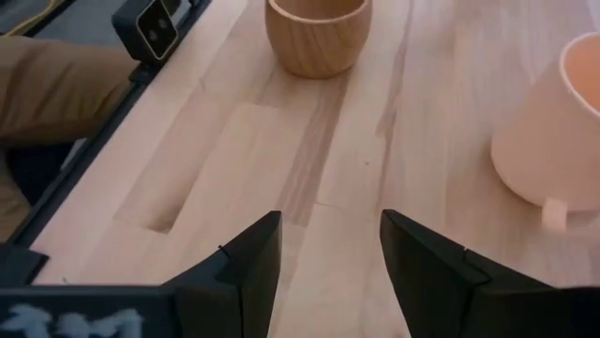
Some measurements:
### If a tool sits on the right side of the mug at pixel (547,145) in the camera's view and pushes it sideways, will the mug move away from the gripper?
no

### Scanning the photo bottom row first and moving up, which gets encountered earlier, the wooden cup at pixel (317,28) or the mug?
the mug

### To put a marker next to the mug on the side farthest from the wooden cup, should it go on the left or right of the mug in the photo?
right

